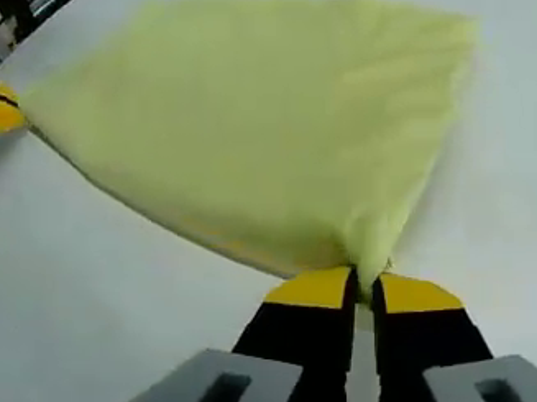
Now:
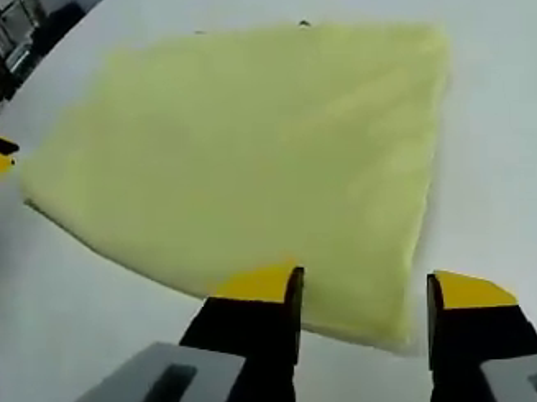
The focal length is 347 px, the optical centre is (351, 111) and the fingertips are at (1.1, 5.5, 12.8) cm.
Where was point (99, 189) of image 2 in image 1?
[106, 125]
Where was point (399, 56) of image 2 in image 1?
[426, 39]
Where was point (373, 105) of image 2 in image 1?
[393, 81]
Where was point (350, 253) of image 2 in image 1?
[345, 212]
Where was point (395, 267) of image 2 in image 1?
[388, 233]
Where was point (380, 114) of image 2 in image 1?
[398, 89]
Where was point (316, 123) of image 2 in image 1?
[333, 87]
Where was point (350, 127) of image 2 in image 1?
[367, 98]
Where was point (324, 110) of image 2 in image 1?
[343, 79]
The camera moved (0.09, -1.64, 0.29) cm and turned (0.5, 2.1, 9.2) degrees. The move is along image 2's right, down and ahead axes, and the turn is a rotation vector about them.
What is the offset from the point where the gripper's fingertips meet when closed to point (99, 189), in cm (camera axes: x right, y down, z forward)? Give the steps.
Match in image 1: (106, 125)
Lens distortion: too large to triangulate
Depth by eye ≈ 20.4 cm
Right of the camera ≈ -18.9 cm
Down from the camera ≈ 5.9 cm
Offset = (right, down, depth) - fingertips = (-18.9, 5.9, 20.4) - (1.1, 5.5, 12.8) = (-20.0, 0.4, 7.6) cm
Between the fingers? no
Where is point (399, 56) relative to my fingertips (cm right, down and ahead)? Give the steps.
Match in image 1: (426, 39)
Lens distortion: too large to triangulate
Depth by eye ≈ 22.9 cm
Right of the camera = (x - centre x) * depth / focal length = (399 - 351) * 22.9 / 347 = 3.2 cm
Down from the camera = (y - centre y) * depth / focal length = (56 - 111) * 22.9 / 347 = -3.6 cm
Offset = (right, down, depth) - fingertips = (3.2, -3.6, 22.9) - (1.1, 5.5, 12.8) = (2.1, -9.1, 10.1) cm
Between the fingers? no
